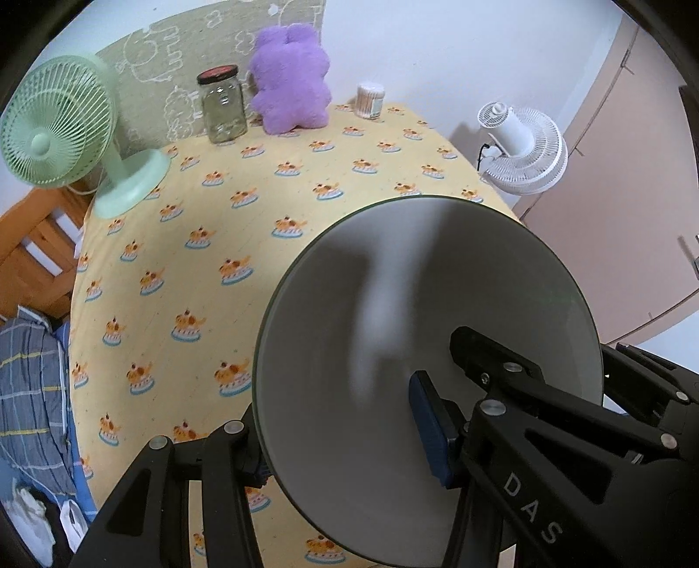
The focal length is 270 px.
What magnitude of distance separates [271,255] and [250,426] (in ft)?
0.79

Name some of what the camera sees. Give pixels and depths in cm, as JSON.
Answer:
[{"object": "grey bowl", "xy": [393, 306], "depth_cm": 11.5}]

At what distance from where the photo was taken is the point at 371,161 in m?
0.38

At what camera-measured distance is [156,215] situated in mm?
300

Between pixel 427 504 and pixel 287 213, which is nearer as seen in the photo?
pixel 427 504

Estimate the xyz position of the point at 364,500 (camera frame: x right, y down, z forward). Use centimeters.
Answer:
(0.4, 6.8, 7.6)

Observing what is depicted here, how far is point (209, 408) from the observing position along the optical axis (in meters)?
0.21

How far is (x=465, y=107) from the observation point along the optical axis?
0.58m

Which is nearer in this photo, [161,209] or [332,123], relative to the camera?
[161,209]

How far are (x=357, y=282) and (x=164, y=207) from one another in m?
0.37

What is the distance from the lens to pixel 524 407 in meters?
0.06

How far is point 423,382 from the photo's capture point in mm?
104

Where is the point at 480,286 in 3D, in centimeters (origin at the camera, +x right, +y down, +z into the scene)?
(5.7, -0.8, 11.0)

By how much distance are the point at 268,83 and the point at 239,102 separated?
0.06 metres

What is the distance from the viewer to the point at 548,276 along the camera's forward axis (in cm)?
9.0

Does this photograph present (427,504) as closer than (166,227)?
Yes

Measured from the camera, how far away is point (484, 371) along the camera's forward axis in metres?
0.09

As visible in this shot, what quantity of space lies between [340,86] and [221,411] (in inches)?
24.42
